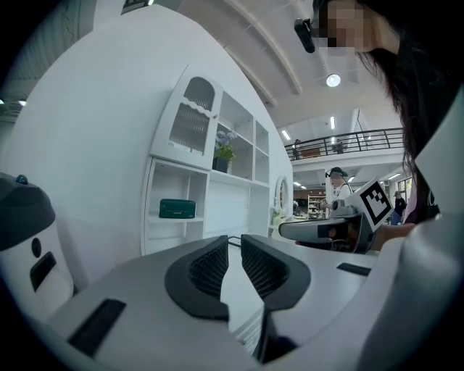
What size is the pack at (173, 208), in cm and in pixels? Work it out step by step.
True span ≈ 15.6 cm
Edge pixels: (159, 208), (195, 209)
Apparent span = sqrt((195 - 159)^2 + (209 - 208)^2) = 36 px
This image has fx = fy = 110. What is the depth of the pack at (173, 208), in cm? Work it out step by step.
Depth = focal length * true span / apparent span = 110 * 15.6 / 36 = 47.7 cm
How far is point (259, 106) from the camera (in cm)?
159.5
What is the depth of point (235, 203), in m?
1.034
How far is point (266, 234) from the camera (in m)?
1.019
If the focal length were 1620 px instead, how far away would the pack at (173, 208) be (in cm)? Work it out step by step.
Depth = focal length * true span / apparent span = 1620 * 15.6 / 36 = 702.0 cm
